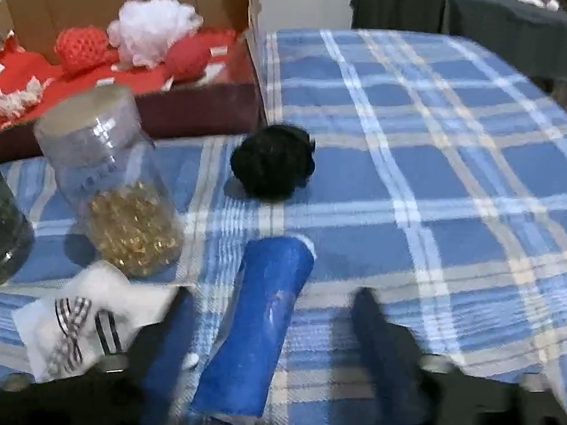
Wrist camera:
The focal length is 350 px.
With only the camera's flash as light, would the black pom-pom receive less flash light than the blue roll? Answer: Yes
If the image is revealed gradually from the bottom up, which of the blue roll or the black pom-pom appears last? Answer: The black pom-pom
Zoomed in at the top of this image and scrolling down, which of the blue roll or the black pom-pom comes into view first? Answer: The black pom-pom
